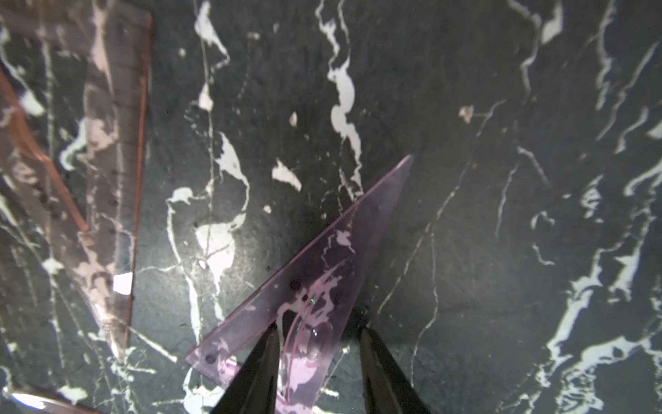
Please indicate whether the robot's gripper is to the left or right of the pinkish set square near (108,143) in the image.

right

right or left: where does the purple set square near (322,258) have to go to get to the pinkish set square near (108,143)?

left

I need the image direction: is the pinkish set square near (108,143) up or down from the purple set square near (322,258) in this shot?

up

